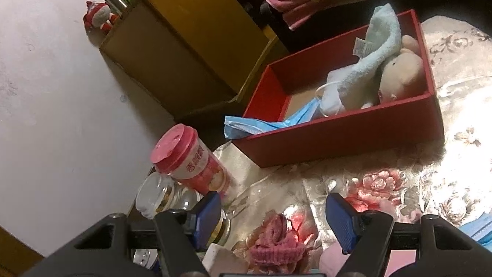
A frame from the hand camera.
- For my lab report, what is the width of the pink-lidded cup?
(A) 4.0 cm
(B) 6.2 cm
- (B)
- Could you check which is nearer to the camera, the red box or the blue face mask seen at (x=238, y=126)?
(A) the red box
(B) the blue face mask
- (A)
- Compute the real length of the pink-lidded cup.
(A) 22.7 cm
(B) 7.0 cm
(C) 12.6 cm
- (C)
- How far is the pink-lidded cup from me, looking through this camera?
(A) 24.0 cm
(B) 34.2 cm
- (B)
